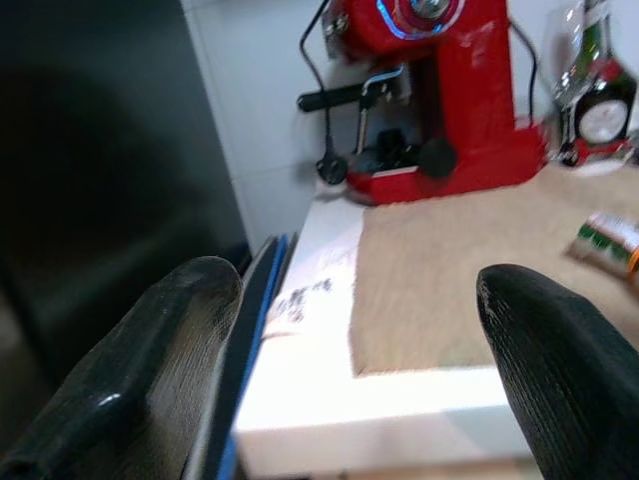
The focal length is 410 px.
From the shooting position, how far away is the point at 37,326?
267mm

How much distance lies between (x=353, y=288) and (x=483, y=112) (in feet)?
1.01

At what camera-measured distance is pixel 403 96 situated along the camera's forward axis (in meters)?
0.57

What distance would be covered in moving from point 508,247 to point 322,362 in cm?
20.1

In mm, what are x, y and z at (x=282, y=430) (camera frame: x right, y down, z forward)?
(-20, 97, 212)

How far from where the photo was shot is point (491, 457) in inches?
8.17

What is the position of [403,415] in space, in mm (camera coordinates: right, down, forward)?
(41, 87, 205)

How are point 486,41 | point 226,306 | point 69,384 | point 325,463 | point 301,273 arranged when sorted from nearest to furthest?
1. point 69,384
2. point 226,306
3. point 325,463
4. point 301,273
5. point 486,41

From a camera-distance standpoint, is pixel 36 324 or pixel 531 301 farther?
pixel 36 324

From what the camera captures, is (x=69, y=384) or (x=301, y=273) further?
(x=301, y=273)

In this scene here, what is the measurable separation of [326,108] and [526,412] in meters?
0.57

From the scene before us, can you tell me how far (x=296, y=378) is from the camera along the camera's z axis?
0.24 metres

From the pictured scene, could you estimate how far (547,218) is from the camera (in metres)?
0.40

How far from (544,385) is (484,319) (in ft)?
0.09

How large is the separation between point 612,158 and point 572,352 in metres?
0.60

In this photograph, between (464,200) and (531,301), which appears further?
(464,200)

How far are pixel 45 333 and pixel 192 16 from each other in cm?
58.1

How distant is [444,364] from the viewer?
0.23 m

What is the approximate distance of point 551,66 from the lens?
1.859ft

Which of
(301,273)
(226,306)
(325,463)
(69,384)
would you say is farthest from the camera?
(301,273)

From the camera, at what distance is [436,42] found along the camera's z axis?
1.563ft

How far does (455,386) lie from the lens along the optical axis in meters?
0.21

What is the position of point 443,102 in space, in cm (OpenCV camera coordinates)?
(15.1, -17.3, 50.2)
